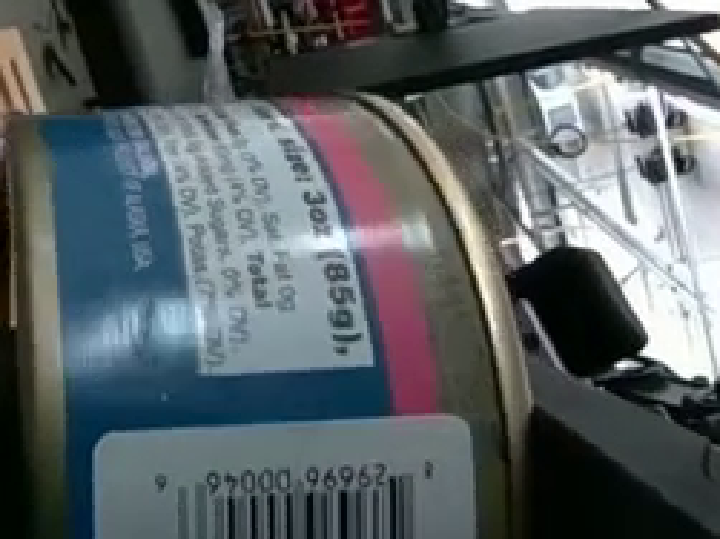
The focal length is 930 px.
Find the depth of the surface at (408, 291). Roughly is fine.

I'd estimate 9 cm.

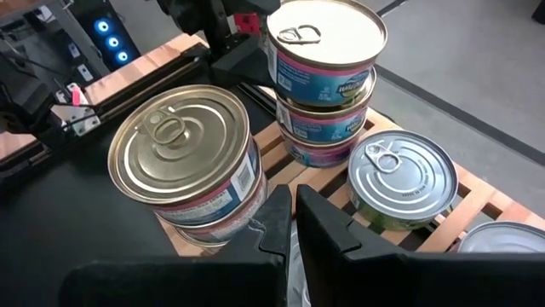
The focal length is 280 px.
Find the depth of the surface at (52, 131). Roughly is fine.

I'd estimate 54 cm.

